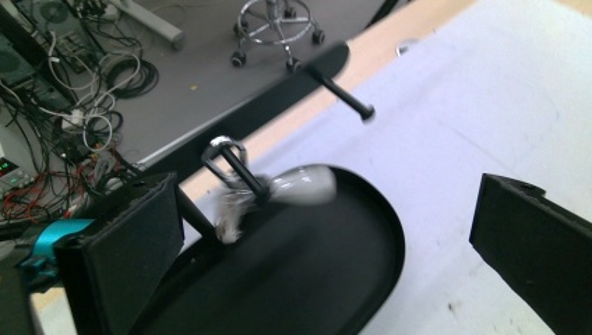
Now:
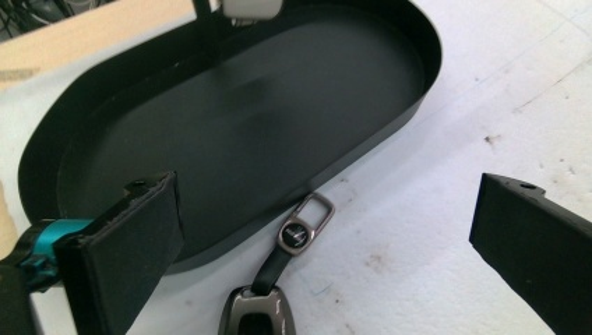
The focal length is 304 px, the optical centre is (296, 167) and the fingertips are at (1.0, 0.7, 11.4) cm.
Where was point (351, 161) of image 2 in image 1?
out of view
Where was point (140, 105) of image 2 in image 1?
[168, 306]
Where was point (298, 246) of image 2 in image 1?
out of view
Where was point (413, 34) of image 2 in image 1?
[383, 209]
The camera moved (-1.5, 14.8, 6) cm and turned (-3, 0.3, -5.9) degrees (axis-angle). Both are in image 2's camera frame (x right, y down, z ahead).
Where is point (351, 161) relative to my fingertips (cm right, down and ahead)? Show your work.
Same point in image 1: out of view, so can't triangulate
Depth ≈ 20.3 cm
Right of the camera = (x - centre x) · depth / focal length = (351 - 296) · 20.3 / 304 = 3.7 cm
Down from the camera = (y - centre y) · depth / focal length = (161 - 167) · 20.3 / 304 = -0.4 cm
From the fingertips = (right, down, depth) - fingertips = (3.7, -0.4, 20.3) - (1.0, 0.7, 11.4) = (2.7, -1.1, 8.9) cm
Between the fingers? no
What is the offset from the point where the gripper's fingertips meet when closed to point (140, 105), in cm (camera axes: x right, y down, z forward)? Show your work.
Same point in image 1: (168, 306)
Lens distortion: small
Without the rotation = (168, 306) rotated by (3, -0.3, 5.9) degrees = (156, 274)
Disparity in y = 274 - 105 = 169 px
Pixels from centre = 274 - 167 = 107 px
Depth = (focal length · move down - pixels from centre · move ahead) / disparity = (304 · 14.8 - 107 · 6) / 169 = (4499.2 - 642) / 169 = 3857.2 / 169 = 22.8 cm
Right of the camera = (x - centre x) · depth / focal length = (140 - 296) · 22.8 / 304 = -11.7 cm
Down from the camera = (y - centre y) · depth / focal length = (105 - 167) · 22.8 / 304 = -4.7 cm
From the fingertips = (right, down, depth) - fingertips = (-11.7, -4.7, 22.8) - (1.0, 0.7, 11.4) = (-12.7, -5.4, 11.4) cm
Between the fingers? no
